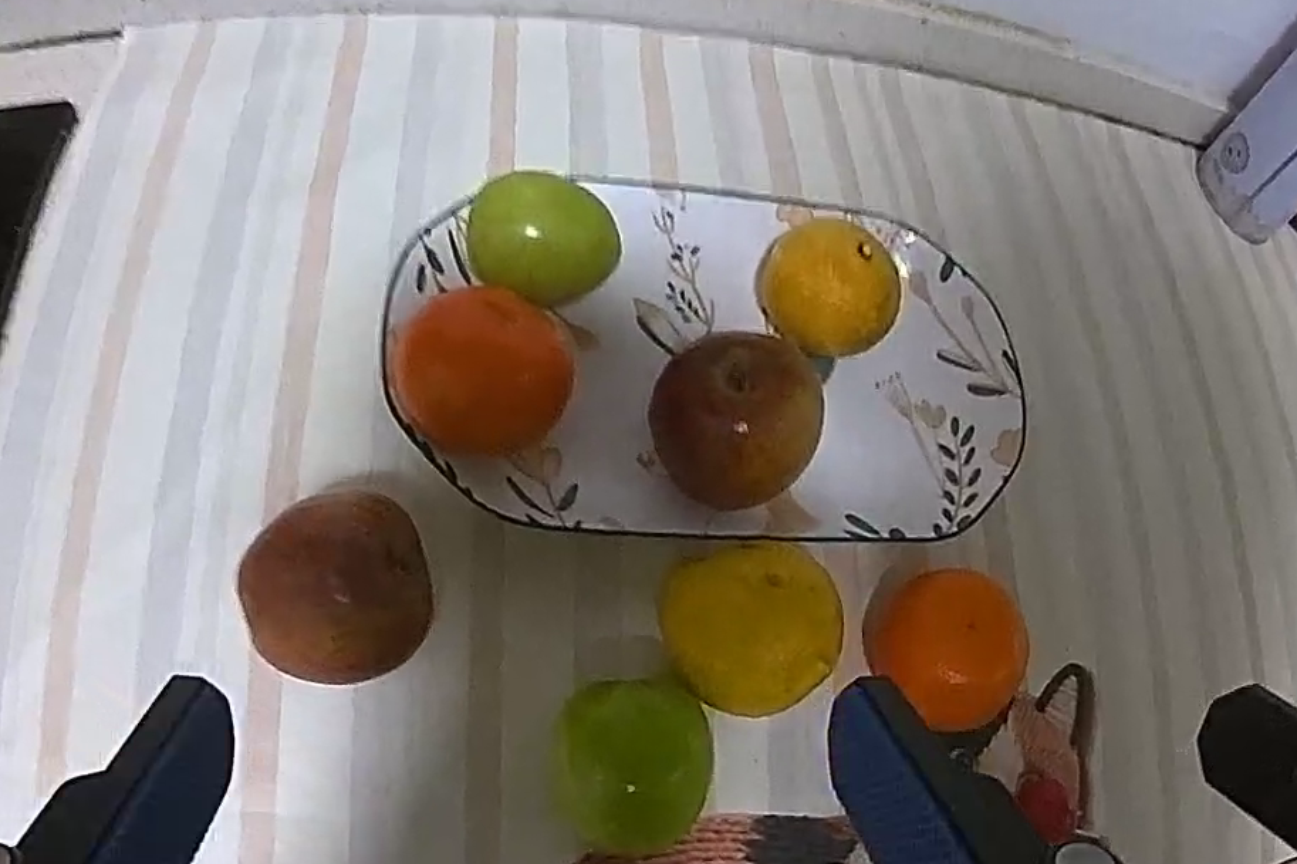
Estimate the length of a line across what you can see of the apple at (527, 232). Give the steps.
Actual size ~ 6.1 cm
Opposite edges: (470, 209), (615, 267)
Size in the image = sqrt((615 - 470)**2 + (267 - 209)**2) = 156 px
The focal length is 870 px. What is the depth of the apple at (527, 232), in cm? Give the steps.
Depth = focal length * actual size / size in the image = 870 * 6.1 / 156 = 34.0 cm
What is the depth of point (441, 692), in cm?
30.9
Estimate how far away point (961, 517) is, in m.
0.322
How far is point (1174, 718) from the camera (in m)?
0.320
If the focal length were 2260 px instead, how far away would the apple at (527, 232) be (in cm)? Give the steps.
Depth = focal length * actual size / size in the image = 2260 * 6.1 / 156 = 88.4 cm
